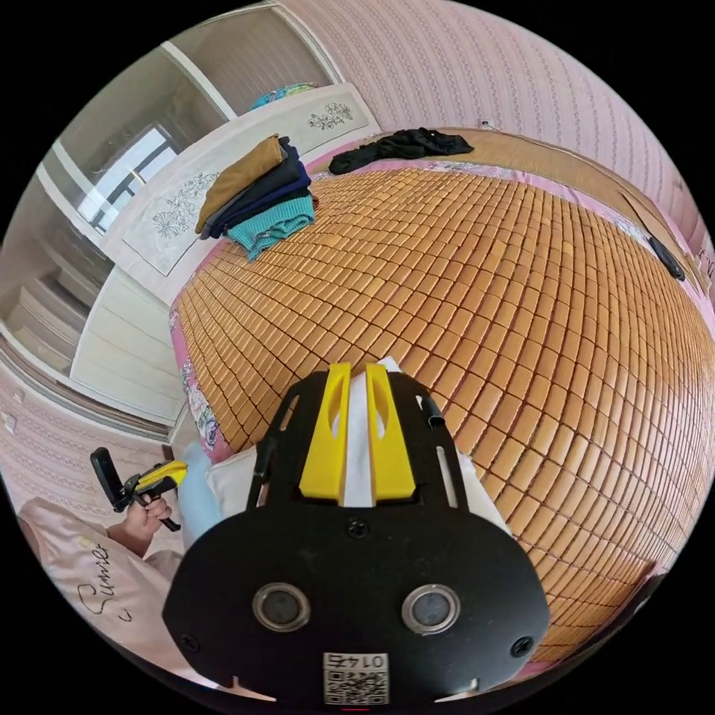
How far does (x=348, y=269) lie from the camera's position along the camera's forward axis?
32.2cm

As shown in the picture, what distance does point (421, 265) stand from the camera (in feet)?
0.91

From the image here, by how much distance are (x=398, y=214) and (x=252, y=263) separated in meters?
0.39

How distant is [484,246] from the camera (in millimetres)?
251

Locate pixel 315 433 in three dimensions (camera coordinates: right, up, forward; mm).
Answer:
(-17, -26, 75)

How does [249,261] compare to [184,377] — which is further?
[249,261]

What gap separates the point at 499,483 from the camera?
5.61 inches

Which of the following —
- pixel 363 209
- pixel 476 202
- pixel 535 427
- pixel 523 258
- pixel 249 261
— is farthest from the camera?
pixel 249 261

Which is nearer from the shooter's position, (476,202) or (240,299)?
(476,202)

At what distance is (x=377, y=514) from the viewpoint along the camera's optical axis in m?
0.05

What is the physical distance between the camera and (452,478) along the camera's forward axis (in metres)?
0.06

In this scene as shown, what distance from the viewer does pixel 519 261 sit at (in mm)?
222

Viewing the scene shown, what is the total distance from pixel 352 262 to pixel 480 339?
0.23 meters

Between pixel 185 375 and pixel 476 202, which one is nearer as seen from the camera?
pixel 476 202

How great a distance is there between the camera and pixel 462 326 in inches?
8.70

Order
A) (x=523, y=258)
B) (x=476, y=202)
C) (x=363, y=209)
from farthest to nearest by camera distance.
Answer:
(x=363, y=209)
(x=476, y=202)
(x=523, y=258)

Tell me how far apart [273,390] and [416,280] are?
24.8cm

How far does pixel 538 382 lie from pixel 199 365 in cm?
56.4

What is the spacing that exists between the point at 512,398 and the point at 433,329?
11.4 centimetres

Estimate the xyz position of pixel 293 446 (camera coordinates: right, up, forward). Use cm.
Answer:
(-2.4, -3.0, 7.0)

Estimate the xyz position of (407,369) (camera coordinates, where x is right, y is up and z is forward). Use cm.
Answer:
(5.1, -0.6, 22.1)

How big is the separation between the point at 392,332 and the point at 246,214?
1.617ft

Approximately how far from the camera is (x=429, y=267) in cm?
27.2
